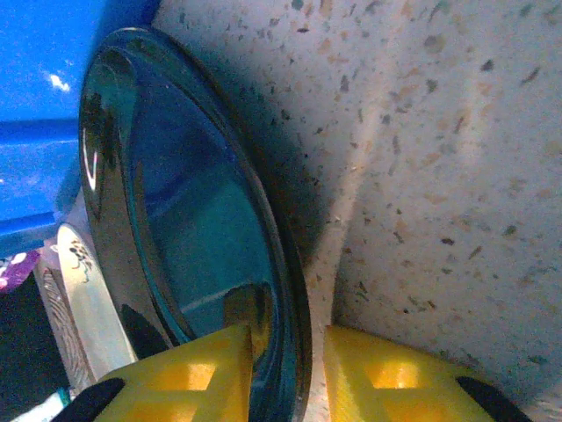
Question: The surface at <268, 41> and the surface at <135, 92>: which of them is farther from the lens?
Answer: The surface at <135, 92> is the farther one.

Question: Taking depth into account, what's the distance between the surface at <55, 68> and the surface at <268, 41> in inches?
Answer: I'd say 3.5 in.

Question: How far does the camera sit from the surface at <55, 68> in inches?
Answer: Depth: 4.9 in.

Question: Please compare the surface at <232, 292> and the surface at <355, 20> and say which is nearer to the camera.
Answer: The surface at <355, 20> sits closer.

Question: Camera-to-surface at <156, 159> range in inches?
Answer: The camera is 5.0 in from the surface at <156, 159>.

